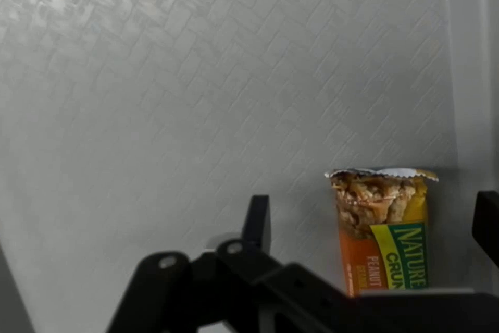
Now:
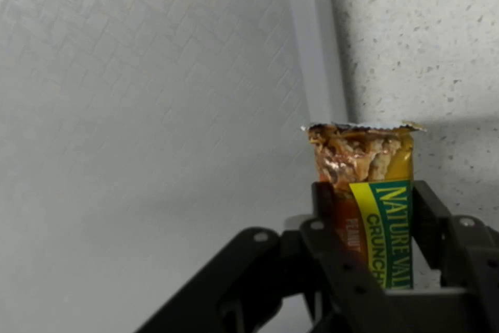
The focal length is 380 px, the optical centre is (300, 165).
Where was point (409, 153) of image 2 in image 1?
moved
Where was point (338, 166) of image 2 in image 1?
moved
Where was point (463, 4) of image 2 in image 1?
out of view
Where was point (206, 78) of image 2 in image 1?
[347, 139]
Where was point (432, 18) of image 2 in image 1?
out of view
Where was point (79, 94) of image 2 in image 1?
[208, 152]
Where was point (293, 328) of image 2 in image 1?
out of view
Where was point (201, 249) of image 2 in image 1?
hidden
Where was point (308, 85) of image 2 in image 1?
[461, 150]
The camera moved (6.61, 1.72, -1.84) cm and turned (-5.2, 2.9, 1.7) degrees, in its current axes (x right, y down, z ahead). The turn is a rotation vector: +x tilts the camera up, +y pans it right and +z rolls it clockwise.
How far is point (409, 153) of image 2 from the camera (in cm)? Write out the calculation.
Same point in image 1: it moved, so can't triangulate
Depth ≈ 15.2 cm
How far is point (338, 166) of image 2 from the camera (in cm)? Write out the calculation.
Same point in image 1: it moved, so can't triangulate
Depth ≈ 15.4 cm
